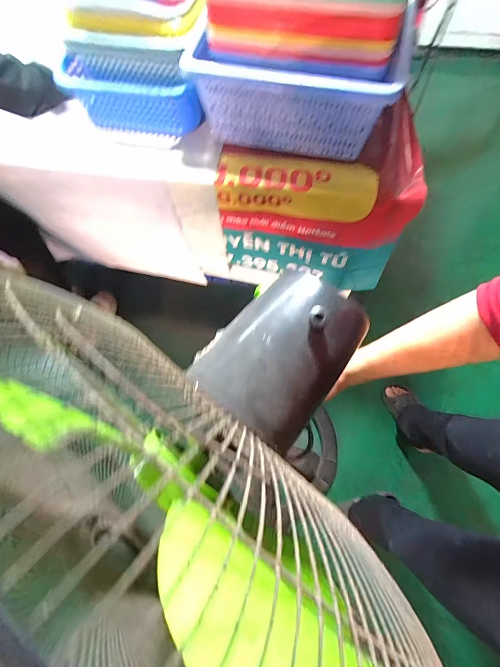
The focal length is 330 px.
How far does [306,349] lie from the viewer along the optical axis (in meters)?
0.28

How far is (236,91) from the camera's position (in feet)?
1.89

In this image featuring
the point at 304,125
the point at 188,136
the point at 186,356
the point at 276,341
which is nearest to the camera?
the point at 276,341

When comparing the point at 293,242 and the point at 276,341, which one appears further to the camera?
the point at 293,242

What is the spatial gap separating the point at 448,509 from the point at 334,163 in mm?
1317

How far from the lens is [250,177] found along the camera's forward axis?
2.186ft

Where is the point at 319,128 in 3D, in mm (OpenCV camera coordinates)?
(129, -382, 616)

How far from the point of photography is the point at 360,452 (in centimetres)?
114.4

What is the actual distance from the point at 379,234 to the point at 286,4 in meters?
0.43

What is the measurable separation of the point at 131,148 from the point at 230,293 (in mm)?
754

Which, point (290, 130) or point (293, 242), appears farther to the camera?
point (293, 242)

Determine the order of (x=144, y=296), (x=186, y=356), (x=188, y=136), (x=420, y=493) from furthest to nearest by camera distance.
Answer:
(x=186, y=356) > (x=144, y=296) > (x=420, y=493) > (x=188, y=136)

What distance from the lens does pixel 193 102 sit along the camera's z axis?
632mm

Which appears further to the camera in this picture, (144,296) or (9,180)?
(144,296)

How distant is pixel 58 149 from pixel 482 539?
111.7 centimetres

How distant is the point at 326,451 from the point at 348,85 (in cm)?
100.3

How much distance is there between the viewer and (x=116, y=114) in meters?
0.69

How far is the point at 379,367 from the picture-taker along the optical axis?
1.362ft

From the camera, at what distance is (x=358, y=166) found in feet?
2.18

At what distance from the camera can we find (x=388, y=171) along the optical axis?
67.1 cm

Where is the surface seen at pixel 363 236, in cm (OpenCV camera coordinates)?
(25.6, -21.9, 74.3)

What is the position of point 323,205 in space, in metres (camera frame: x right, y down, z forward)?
(0.151, -0.264, 0.682)

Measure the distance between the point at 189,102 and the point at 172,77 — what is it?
3.20 inches
